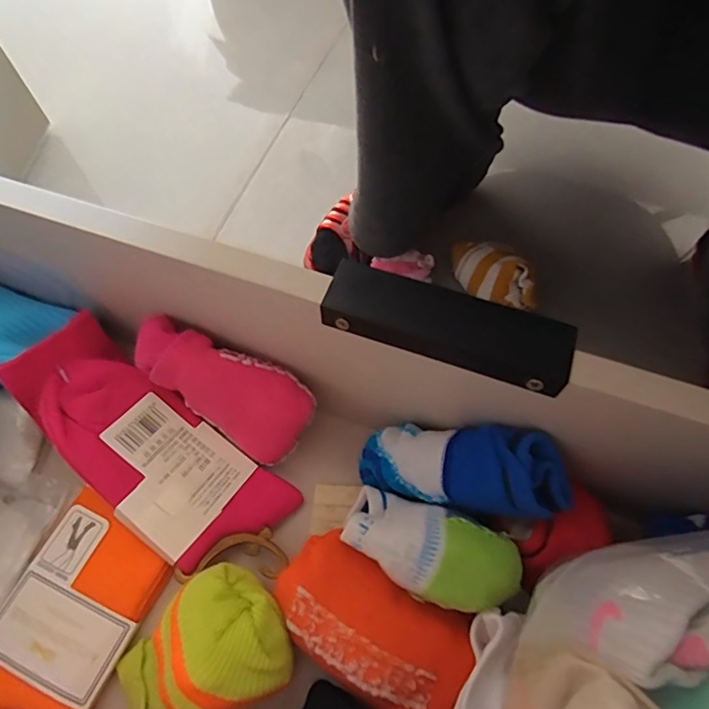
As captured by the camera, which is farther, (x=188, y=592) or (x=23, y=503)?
(x=23, y=503)

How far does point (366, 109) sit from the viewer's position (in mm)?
345

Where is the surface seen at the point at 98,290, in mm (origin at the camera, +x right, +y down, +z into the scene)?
(-170, -42, 335)

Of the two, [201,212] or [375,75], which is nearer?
[375,75]

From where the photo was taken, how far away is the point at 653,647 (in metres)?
0.178

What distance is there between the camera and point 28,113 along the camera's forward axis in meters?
0.615

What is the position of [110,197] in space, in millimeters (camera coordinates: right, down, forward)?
(-306, -197, 635)

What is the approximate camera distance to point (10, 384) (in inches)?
12.33

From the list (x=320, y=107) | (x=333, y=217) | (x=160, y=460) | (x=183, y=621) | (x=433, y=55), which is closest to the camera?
(x=183, y=621)

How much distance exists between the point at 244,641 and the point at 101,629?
0.107m

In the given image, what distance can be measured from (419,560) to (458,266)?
352 millimetres

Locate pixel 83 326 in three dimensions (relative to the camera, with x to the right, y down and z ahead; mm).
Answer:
(-184, -19, 344)

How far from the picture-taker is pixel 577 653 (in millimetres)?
194

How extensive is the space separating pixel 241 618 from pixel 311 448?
126 mm

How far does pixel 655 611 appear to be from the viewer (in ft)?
0.620

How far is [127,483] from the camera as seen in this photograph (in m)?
0.320

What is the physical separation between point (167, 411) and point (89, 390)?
0.167 feet

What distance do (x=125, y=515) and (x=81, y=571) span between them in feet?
0.160

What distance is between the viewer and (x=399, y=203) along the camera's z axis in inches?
17.84

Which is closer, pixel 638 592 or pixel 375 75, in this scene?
pixel 638 592

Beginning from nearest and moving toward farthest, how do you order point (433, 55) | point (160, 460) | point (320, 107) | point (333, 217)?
point (433, 55), point (160, 460), point (333, 217), point (320, 107)

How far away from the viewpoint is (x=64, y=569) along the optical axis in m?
0.320

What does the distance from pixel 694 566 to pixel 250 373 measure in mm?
245
